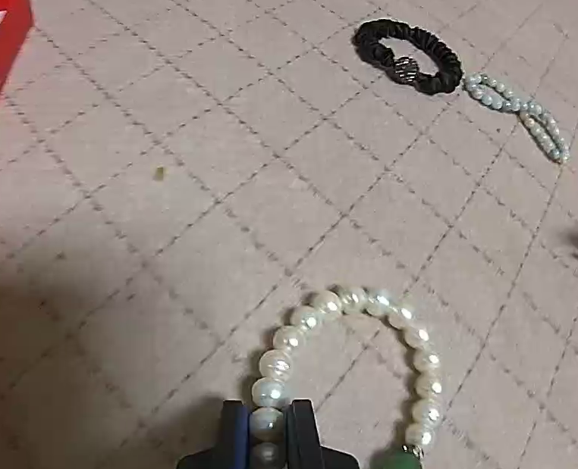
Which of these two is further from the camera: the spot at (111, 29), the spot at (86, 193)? The spot at (111, 29), I'd say.
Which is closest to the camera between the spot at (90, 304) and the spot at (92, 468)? That would be the spot at (92, 468).
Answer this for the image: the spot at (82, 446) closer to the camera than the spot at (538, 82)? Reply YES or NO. YES
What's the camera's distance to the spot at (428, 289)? Around 16.3 cm.
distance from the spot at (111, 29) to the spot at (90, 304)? Around 14.6 cm.
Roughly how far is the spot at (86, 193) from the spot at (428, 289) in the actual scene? The distance is about 12.7 cm.
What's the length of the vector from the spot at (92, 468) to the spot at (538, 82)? It's about 31.5 cm.
